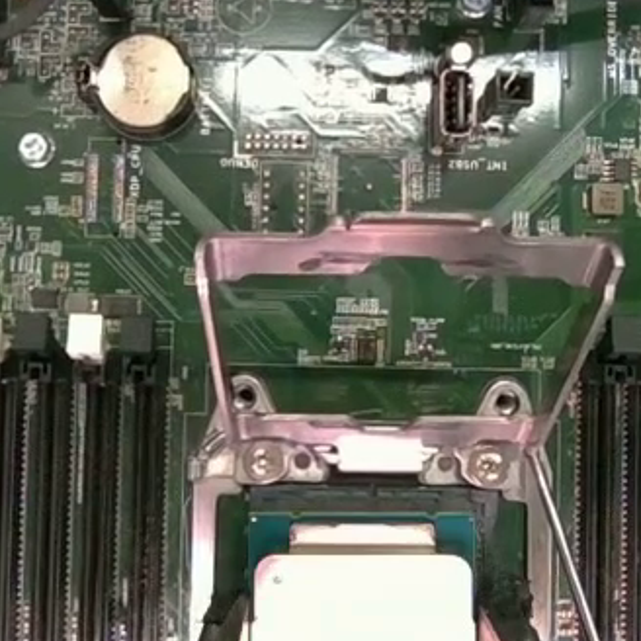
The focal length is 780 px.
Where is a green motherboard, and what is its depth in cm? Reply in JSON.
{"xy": [284, 151], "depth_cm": 16.9}
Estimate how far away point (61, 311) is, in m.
0.166
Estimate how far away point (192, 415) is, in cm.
16.5
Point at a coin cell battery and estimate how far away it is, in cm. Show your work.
Position in the image: (141, 83)
Edge pixels: (105, 47), (183, 126)
Size in pixels = √((183 - 105)² + (126 - 47)²) = 111 px
Physical size ≈ 2.3 cm
Depth = focal length · physical size / size in pixels = 780 · 2.3 / 111 = 16.2 cm
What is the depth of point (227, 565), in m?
0.162
